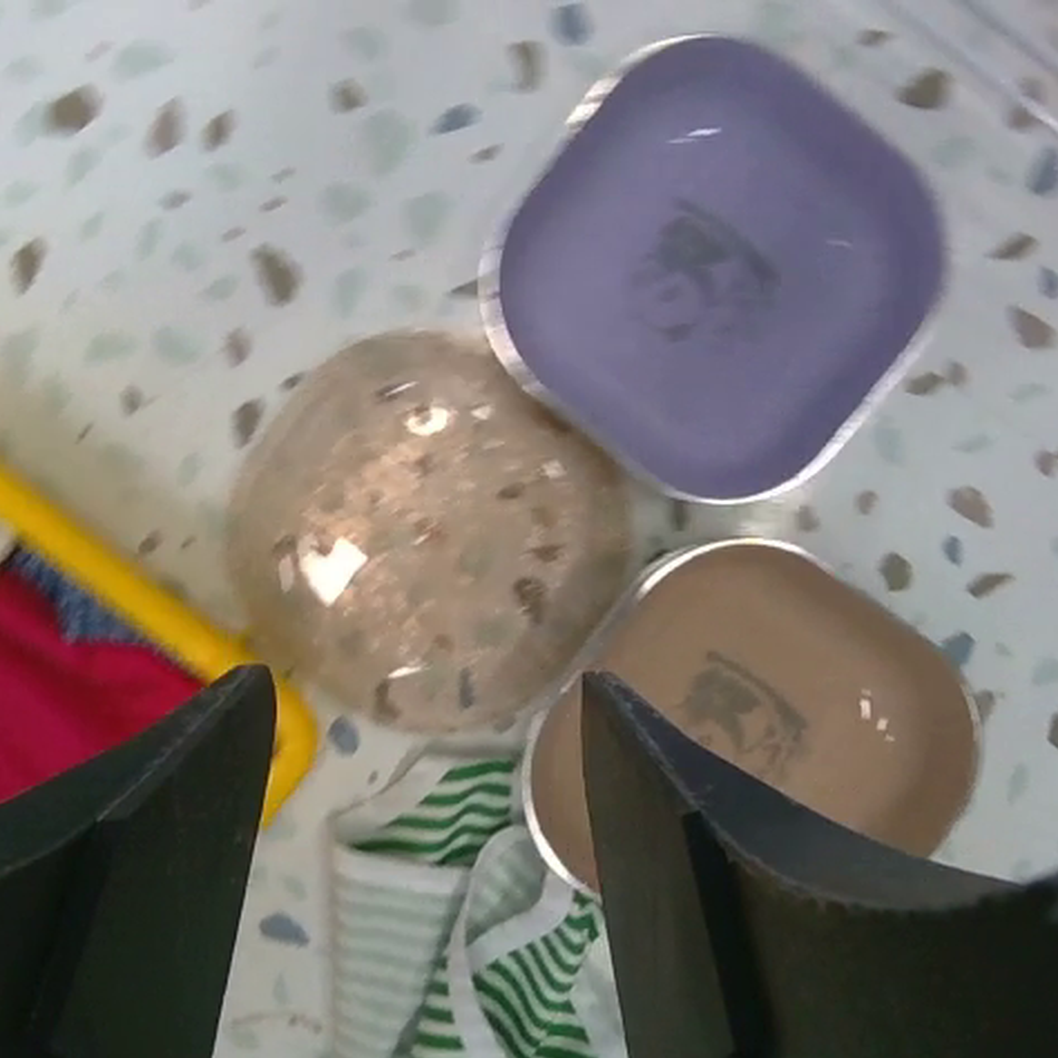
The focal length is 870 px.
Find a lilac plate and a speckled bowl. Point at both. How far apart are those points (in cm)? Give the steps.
Lilac plate: at (715, 277), depth ≈ 33.9 cm
Speckled bowl: at (427, 545), depth ≈ 35.1 cm
Difference in the image plane ≈ 15.4 cm
Depth difference = 35.1 - 33.9 = 1.2 cm
Total distance = √(difference in the image plane² + depth difference²) = √(15.4² + 1.2²) = 15.4 cm
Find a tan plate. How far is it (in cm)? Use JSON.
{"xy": [768, 659], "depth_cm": 33.8}
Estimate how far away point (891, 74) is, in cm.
33.2
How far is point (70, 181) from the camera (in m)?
0.342
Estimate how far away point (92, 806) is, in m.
0.086
